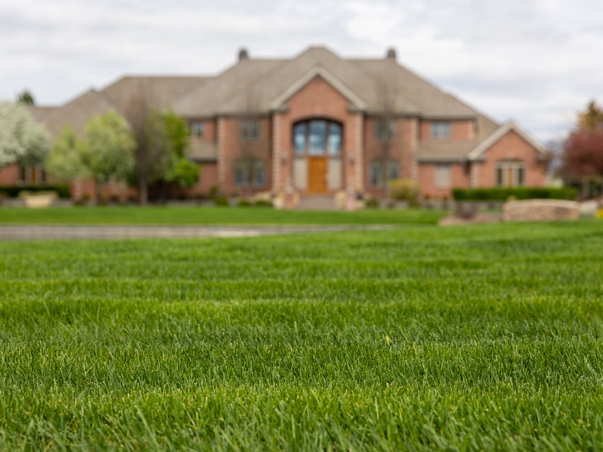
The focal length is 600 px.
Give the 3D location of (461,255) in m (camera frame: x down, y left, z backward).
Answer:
(0.36, -1.92, -7.23)

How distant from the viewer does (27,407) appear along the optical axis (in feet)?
7.91

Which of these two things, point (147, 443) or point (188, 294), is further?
point (188, 294)

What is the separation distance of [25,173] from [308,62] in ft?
73.0

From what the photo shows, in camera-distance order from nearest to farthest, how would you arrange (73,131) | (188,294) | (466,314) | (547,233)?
(466,314), (188,294), (547,233), (73,131)

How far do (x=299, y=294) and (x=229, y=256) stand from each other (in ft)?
8.29

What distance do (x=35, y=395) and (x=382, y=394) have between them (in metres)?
1.47

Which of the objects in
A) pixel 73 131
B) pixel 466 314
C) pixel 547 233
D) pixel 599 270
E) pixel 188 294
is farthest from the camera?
pixel 73 131

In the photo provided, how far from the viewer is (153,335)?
3.65 meters

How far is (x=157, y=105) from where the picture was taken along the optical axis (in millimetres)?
42929

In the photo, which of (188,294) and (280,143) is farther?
(280,143)

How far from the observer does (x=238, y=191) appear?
41683mm

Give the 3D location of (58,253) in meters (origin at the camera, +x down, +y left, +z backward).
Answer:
(0.35, 3.04, -7.46)

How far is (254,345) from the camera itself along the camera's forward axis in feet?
11.1

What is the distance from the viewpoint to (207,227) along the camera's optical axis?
727 inches

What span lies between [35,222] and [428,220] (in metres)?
14.7

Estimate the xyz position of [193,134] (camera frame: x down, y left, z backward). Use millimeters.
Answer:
(-6674, 7895, -43750)

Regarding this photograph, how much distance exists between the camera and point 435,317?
401cm

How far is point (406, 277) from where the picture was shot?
567 centimetres

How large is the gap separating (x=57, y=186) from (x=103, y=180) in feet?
14.7

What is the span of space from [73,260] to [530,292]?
16.4ft

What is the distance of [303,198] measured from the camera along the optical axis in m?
38.7

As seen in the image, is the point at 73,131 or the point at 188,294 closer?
the point at 188,294
